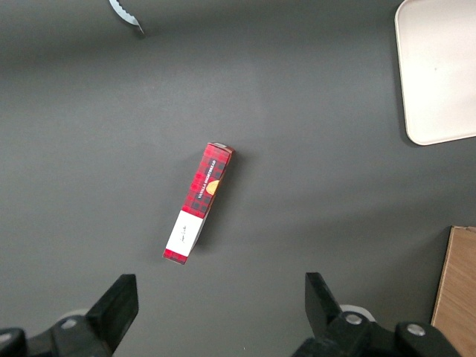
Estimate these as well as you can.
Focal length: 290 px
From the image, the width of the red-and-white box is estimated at 4.4 cm.
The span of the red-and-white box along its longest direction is 22.1 cm.
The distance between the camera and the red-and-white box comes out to 48.4 cm.
